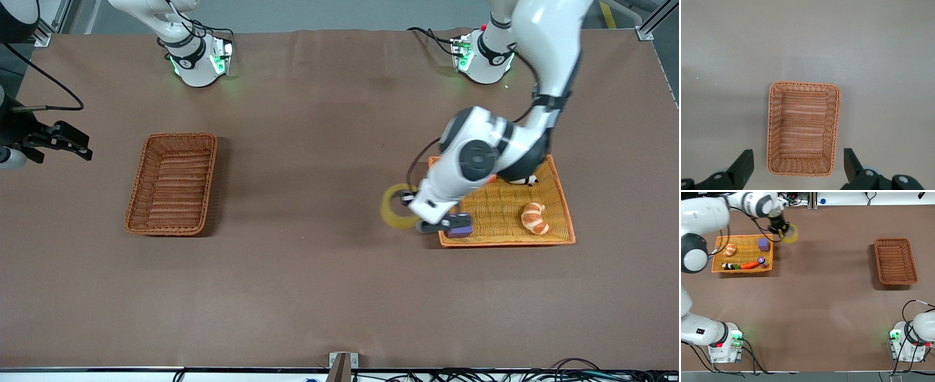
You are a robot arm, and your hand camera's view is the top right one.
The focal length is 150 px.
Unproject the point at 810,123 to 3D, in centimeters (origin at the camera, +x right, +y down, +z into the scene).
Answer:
(0.6, 10.7, 59.4)

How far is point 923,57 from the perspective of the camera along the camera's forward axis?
57.5 cm

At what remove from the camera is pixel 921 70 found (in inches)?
22.86

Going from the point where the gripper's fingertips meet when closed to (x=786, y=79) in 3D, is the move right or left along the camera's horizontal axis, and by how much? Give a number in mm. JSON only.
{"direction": "left", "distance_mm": 74}

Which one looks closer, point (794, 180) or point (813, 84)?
point (813, 84)

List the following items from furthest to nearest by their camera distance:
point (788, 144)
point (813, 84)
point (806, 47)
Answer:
1. point (788, 144)
2. point (806, 47)
3. point (813, 84)

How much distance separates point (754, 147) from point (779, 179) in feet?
0.550

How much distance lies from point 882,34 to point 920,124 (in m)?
0.381

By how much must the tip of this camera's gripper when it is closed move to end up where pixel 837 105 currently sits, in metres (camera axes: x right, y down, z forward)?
(0.109, -0.024, 0.367)

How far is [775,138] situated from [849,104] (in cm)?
30.7

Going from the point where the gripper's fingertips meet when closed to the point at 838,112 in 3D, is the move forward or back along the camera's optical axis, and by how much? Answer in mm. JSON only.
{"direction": "forward", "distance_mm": 369}

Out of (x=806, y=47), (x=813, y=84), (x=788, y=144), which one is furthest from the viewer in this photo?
(x=788, y=144)

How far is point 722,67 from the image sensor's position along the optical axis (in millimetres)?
566

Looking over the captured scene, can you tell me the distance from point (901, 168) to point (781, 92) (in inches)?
22.47

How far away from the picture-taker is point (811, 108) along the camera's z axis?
58.7 cm

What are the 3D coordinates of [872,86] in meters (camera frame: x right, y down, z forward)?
(0.244, -0.033, 0.584)

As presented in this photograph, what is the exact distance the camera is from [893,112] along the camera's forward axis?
59.7 centimetres

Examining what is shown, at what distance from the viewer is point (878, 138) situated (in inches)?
23.91

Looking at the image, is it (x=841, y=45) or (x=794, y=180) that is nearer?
(x=841, y=45)

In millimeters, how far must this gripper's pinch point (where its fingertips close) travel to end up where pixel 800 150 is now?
470

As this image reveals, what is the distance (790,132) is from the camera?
1.955 feet

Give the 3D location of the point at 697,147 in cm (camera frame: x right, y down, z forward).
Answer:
(-43.8, 20.5, 59.5)

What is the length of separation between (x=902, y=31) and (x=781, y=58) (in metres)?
0.458

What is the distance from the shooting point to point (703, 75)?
1.861 feet

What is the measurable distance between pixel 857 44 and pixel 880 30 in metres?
0.100

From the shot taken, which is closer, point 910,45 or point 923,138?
point 910,45

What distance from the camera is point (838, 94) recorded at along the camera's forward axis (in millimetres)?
524
